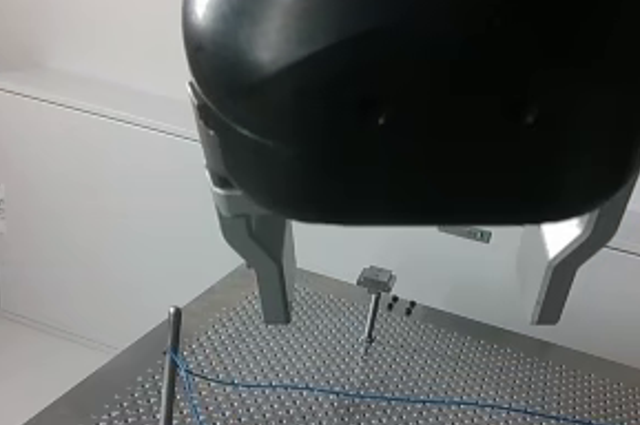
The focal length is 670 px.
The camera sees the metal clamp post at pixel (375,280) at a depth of 86 cm.
